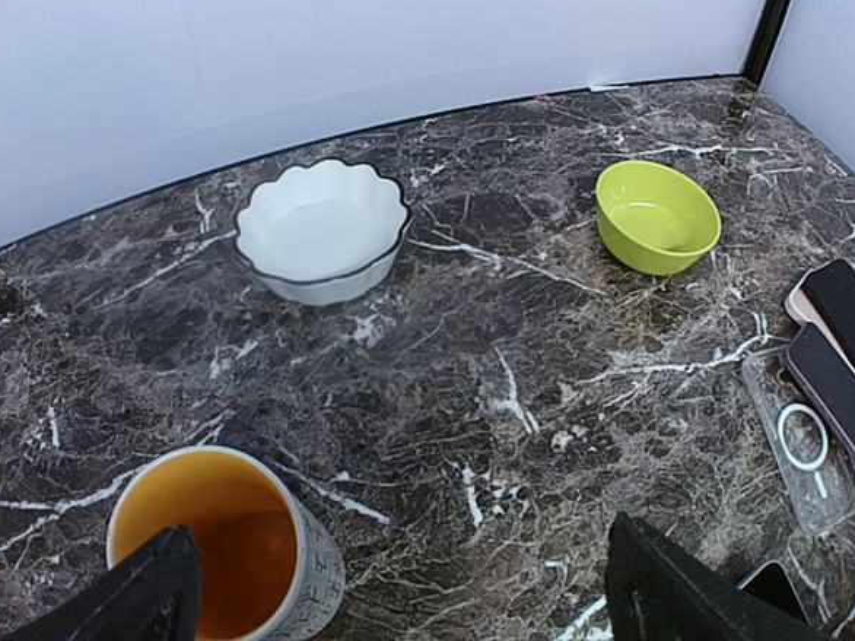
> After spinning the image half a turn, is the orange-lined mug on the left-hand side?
no
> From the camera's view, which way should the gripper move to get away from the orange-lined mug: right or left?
right
